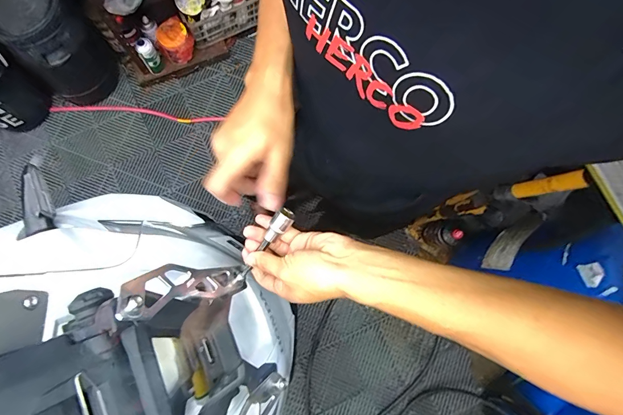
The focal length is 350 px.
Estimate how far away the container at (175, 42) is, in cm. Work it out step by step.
Edges: (163, 22), (189, 61)
Real size ≈ 19.3 cm
Size in the image = √((189 - 163)² + (61 - 22)²) = 47 px
Distance from the camera = focal length · real size / size in the image = 350 · 19.3 / 47 = 143.7 cm
